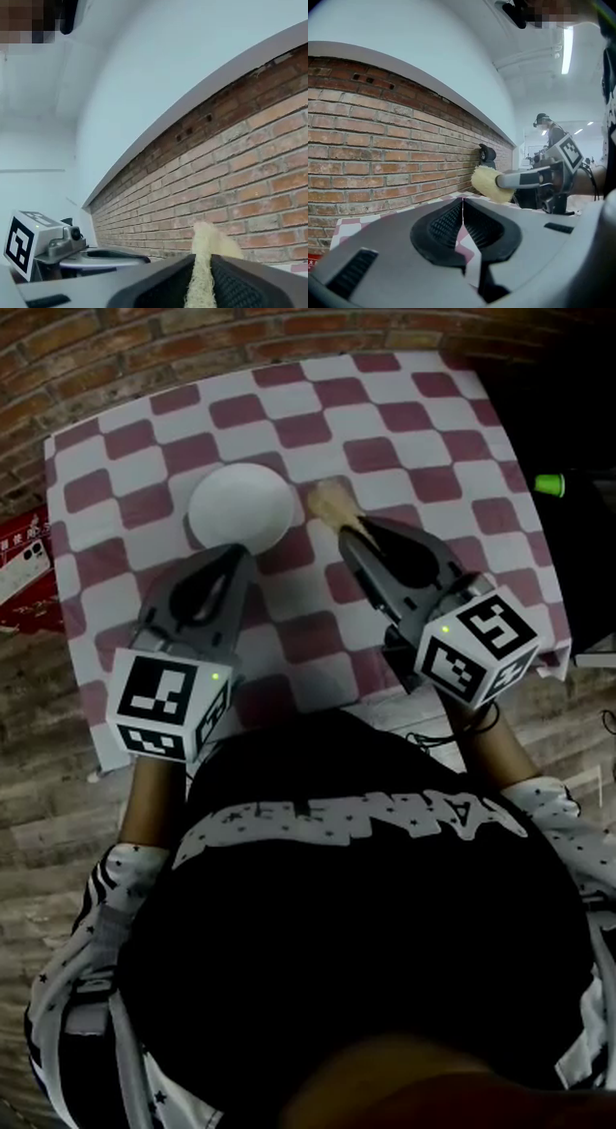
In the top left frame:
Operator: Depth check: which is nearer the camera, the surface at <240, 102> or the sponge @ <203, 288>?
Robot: sponge @ <203, 288>
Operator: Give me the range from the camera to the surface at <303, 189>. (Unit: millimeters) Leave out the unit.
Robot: 264
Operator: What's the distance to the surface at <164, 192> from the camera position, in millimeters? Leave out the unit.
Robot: 807
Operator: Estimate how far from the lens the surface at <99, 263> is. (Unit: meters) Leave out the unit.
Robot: 0.145
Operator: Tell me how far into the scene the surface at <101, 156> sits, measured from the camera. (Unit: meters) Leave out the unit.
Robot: 1.374
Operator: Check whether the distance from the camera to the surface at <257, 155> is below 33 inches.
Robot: yes
